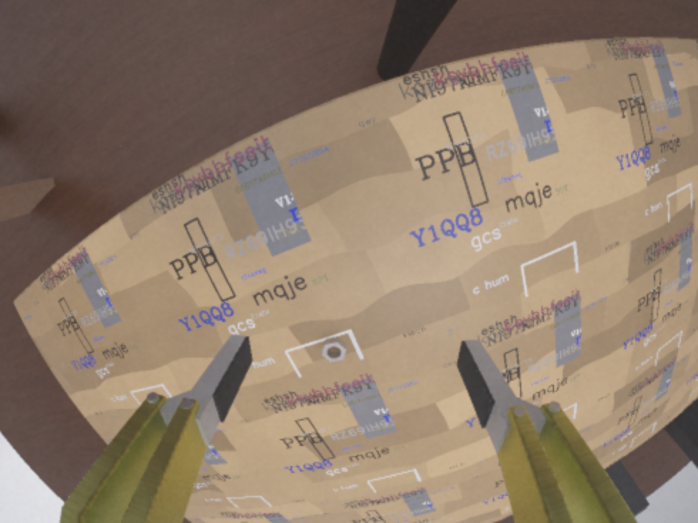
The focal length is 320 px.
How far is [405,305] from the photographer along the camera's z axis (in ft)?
0.728

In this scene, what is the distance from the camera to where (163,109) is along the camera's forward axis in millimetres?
846

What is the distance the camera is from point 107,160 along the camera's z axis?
2.919 ft

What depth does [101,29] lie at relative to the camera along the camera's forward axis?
0.724 m

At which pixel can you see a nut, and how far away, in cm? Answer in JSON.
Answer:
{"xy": [334, 354], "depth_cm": 23.1}

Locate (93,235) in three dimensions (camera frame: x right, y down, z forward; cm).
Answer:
(-21.3, -2.2, 20.6)

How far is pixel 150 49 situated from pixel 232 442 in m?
1.185

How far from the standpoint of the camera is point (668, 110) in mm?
166

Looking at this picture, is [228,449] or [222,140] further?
[222,140]

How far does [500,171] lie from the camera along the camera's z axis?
19.3 centimetres

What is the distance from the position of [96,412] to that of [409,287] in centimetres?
39.1

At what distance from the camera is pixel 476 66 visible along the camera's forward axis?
17.1 centimetres

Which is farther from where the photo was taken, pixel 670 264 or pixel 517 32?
pixel 517 32

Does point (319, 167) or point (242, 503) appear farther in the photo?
point (242, 503)

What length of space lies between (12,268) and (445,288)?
203.7cm

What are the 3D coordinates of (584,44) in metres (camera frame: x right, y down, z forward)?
(0.183, -0.168, 0.158)

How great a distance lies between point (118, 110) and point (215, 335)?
1.107m

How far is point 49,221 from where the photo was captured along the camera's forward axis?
0.953 meters
